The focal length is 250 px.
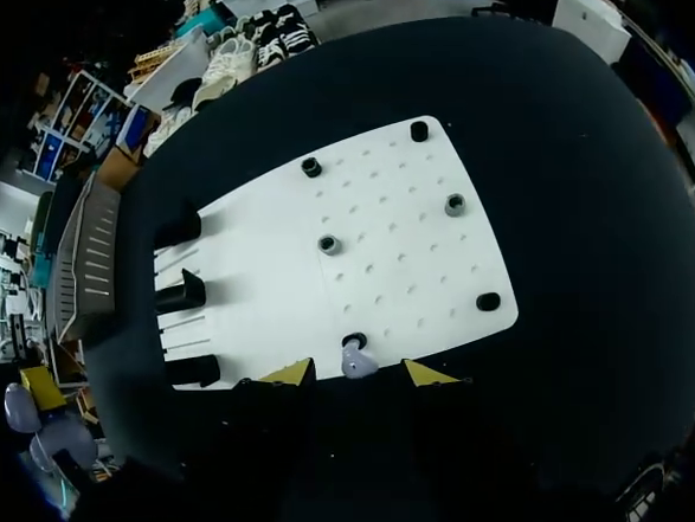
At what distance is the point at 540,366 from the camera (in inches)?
4.59

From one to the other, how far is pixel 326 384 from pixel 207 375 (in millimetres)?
86

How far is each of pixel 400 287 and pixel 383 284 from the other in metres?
0.01

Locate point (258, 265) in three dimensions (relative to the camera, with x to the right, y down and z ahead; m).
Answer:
(-0.064, 0.003, 0.172)

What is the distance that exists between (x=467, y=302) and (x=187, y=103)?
3.160 ft

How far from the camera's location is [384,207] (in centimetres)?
15.5

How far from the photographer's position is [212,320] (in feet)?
0.58

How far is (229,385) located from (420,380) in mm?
154

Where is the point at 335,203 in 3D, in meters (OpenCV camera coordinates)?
(-0.008, -0.039, 0.165)

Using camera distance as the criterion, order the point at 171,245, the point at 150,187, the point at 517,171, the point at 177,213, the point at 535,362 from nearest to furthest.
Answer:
the point at 535,362
the point at 517,171
the point at 171,245
the point at 177,213
the point at 150,187

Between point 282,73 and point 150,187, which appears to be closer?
point 282,73

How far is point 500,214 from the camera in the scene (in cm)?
14.2

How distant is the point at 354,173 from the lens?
0.17 meters

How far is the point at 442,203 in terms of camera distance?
14.6 centimetres

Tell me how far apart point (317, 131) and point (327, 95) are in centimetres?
4.9

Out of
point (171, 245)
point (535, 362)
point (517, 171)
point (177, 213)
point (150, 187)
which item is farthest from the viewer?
point (150, 187)

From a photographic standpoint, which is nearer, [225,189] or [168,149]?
[225,189]

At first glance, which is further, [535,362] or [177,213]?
[177,213]

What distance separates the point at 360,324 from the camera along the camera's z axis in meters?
0.15

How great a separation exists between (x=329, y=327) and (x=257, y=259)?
0.237 feet

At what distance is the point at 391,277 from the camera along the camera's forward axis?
0.480ft

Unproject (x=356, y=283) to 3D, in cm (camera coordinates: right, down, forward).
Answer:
(0.6, 1.4, 15.1)

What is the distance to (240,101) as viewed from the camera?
238 millimetres
